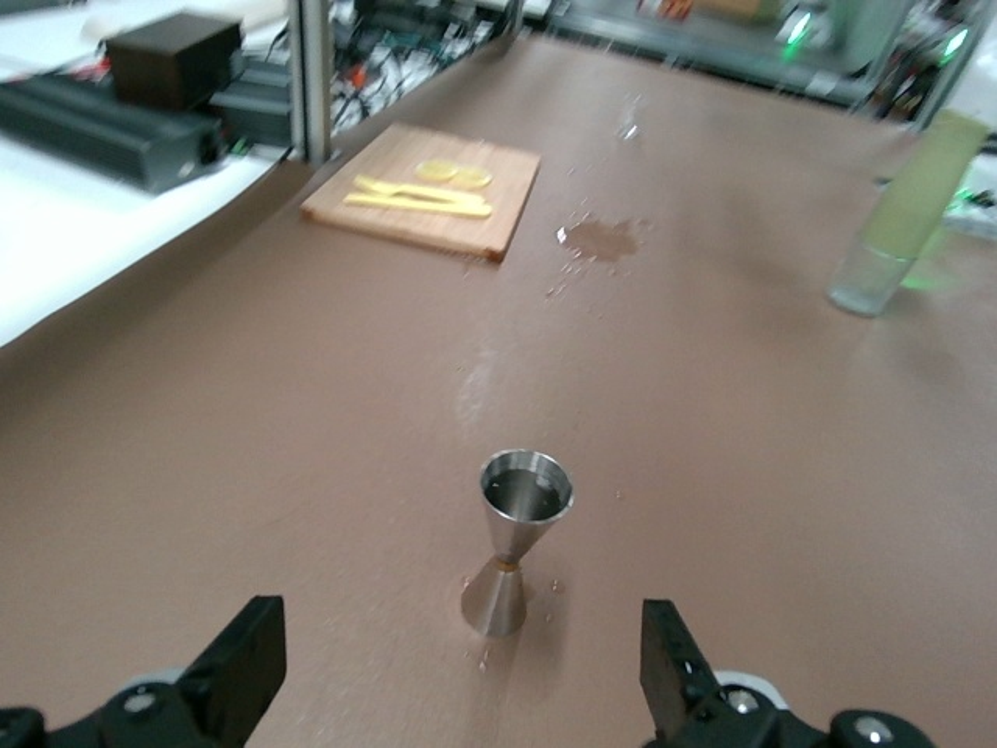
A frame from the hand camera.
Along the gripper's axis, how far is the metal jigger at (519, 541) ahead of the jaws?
139 millimeters.
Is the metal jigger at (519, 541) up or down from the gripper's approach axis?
Down.
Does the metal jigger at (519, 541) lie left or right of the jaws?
Right.
